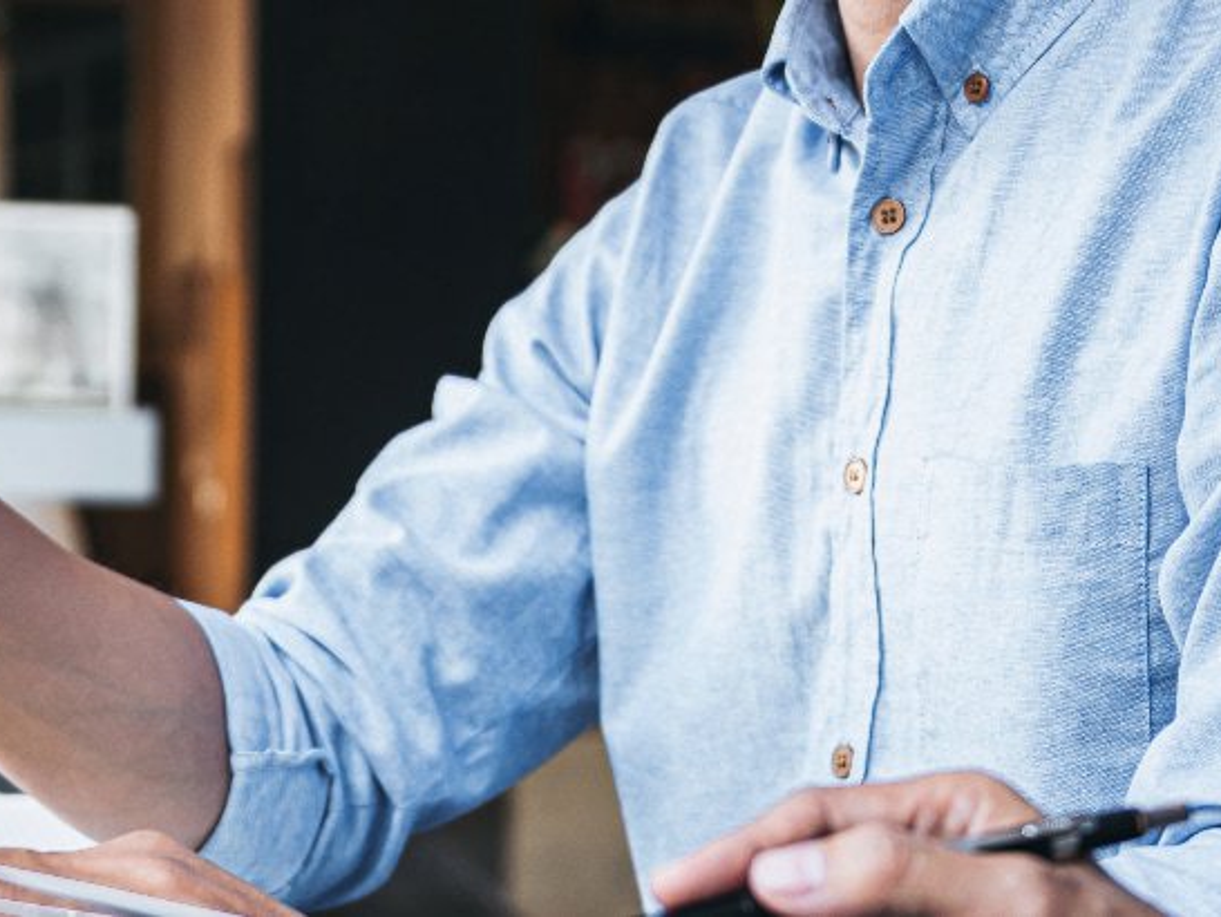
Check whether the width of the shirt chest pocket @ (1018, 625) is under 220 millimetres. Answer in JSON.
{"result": true}
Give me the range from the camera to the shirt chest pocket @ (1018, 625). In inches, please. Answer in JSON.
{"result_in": 57.6}
